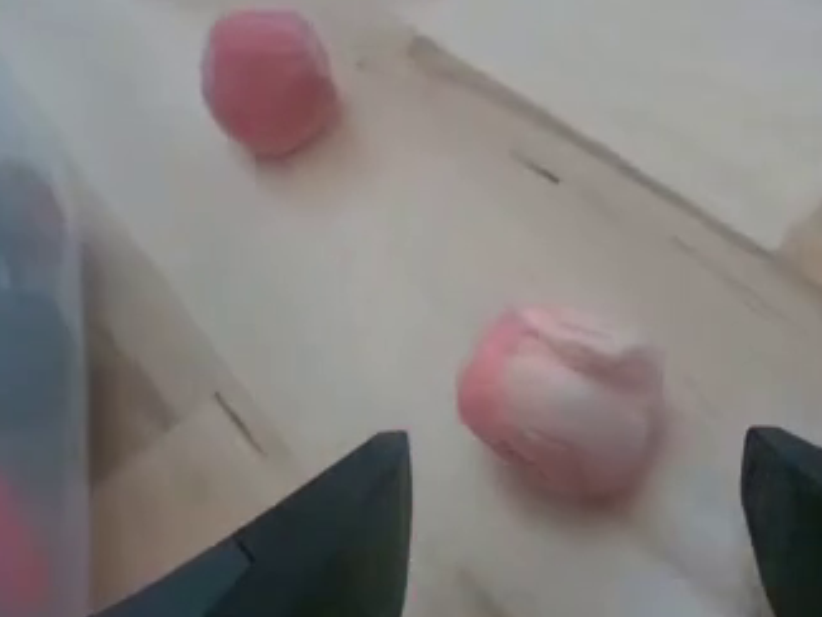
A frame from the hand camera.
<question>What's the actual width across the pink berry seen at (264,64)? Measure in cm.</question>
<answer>2.9 cm</answer>
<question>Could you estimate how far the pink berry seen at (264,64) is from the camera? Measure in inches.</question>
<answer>7.3 in</answer>
